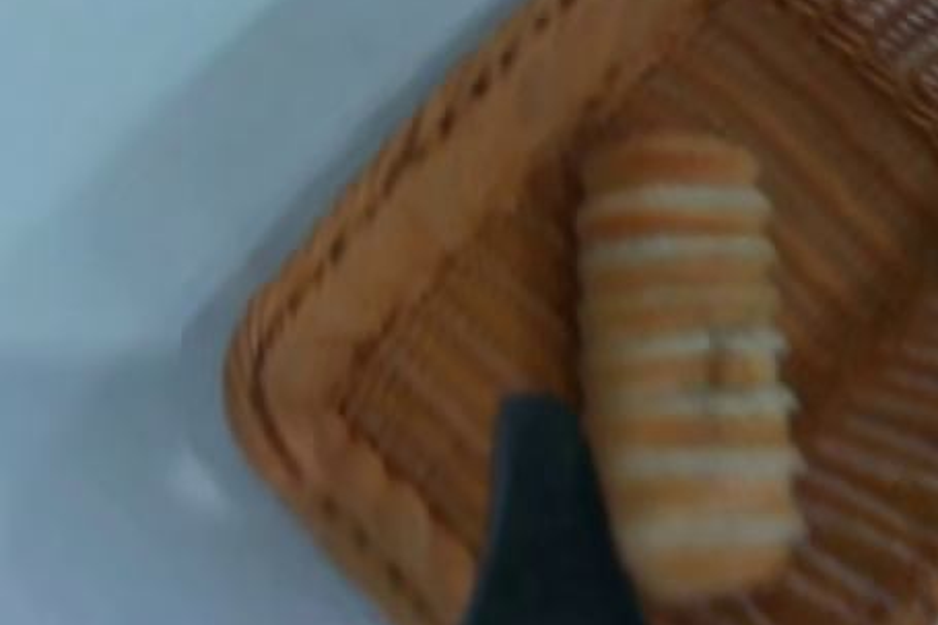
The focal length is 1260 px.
Q1. Does the bread or the basket sit farther from the camera?
Options: the basket | the bread
A1. the basket

Q2. Figure out the length of the bread.
Options: 0.140 meters | 0.049 meters | 0.083 meters | 0.029 meters
A2. 0.140 meters

Q3. Judging by the image, how wide do you think the bread is?
Options: 0.060 meters | 0.031 meters
A3. 0.060 meters

